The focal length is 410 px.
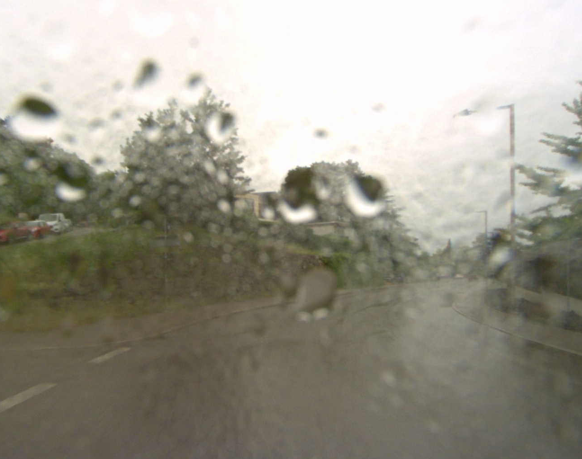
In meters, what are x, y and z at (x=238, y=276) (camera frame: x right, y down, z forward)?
(-3.15, 2.65, 22.89)

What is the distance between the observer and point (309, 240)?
129ft

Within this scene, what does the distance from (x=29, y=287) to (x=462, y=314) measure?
17.6 meters

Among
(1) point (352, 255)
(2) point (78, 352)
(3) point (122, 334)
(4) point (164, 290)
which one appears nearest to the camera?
(2) point (78, 352)

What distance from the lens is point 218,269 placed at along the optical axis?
20.0m

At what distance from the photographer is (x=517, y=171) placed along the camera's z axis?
21390 millimetres

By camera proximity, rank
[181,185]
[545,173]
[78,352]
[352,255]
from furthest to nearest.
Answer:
[352,255], [181,185], [545,173], [78,352]

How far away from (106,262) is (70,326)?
4533mm

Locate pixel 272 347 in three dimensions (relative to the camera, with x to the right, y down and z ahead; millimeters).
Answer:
(-504, 2791, 9465)

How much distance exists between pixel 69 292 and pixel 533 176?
2010cm

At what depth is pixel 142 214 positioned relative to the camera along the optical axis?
48.9 metres

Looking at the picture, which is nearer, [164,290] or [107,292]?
[107,292]

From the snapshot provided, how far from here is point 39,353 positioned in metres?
7.34

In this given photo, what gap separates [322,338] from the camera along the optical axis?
11373 mm

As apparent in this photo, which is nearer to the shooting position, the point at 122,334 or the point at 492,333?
the point at 122,334

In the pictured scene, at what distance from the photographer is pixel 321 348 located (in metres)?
9.90

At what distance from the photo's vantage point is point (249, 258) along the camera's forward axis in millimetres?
25398

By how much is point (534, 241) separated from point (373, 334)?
11.7 metres

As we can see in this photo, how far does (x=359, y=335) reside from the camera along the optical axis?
12.3 metres

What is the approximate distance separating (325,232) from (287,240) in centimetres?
2570

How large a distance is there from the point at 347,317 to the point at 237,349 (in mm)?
9401

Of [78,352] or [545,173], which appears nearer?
[78,352]

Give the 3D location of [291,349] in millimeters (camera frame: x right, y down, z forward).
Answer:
(-57, 2763, 9250)
